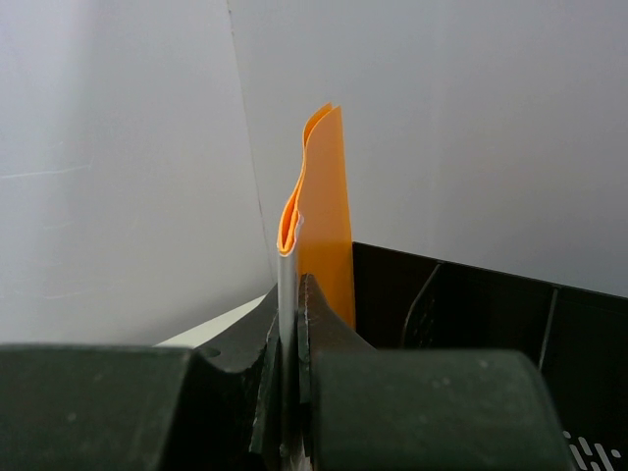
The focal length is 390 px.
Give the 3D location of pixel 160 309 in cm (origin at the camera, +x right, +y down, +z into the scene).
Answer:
(-27.7, 12.3, 68.9)

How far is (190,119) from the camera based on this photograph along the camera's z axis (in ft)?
2.029

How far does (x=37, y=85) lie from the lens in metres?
0.492

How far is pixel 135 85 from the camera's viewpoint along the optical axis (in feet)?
1.830

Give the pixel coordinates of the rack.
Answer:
(472, 315)

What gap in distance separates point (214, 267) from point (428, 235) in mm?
431

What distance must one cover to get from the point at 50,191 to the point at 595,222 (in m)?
0.641

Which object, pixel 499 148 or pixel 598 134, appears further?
pixel 499 148

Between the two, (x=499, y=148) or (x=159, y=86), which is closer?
(x=499, y=148)

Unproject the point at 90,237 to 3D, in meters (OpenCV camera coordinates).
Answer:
(-0.343, -0.005, 0.585)

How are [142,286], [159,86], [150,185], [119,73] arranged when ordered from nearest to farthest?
[119,73], [159,86], [150,185], [142,286]

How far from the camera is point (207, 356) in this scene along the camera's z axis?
7.0 centimetres

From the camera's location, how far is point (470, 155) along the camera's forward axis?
0.370 metres

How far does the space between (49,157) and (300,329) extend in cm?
57.8

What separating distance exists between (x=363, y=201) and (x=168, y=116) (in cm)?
33.7

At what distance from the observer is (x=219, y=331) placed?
0.687 metres

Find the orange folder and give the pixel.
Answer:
(328,196)

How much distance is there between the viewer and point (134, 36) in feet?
1.767

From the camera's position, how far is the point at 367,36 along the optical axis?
422 mm
